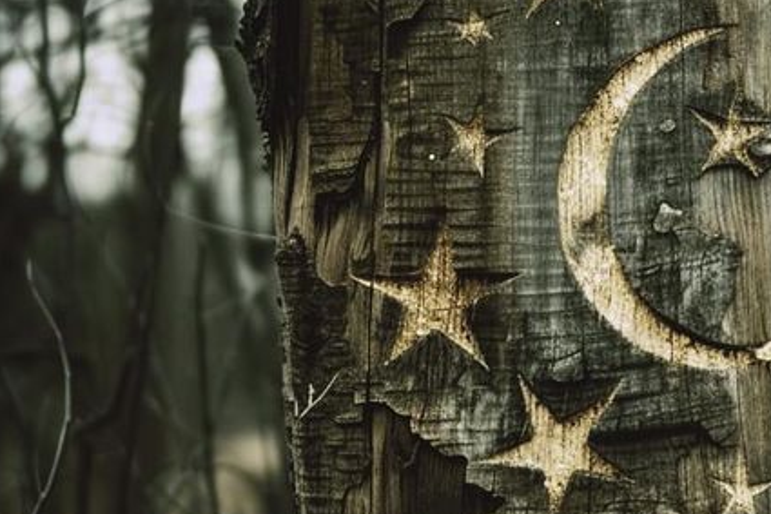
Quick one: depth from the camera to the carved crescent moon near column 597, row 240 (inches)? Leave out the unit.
35.2
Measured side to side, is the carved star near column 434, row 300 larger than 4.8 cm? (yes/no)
Yes
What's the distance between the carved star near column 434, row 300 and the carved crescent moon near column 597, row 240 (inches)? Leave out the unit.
3.7
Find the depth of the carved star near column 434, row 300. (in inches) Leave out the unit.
35.6
